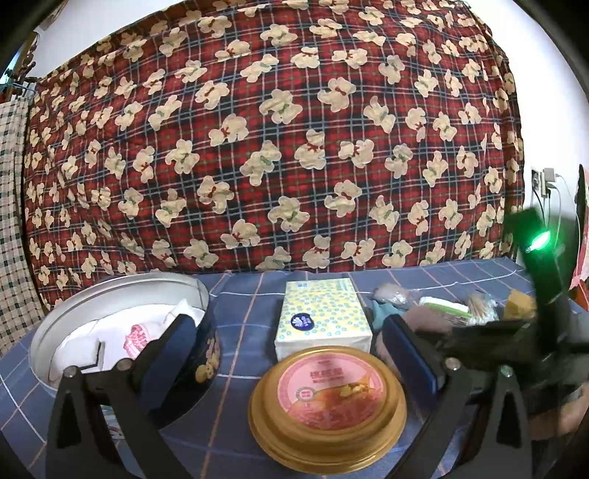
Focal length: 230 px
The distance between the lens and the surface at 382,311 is 28 cm.
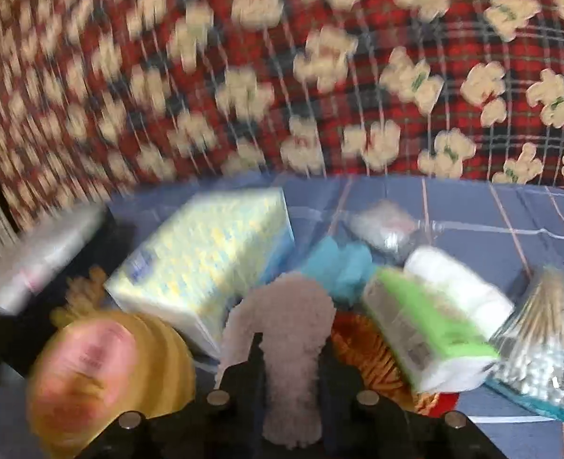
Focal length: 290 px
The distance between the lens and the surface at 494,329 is 12 cm.
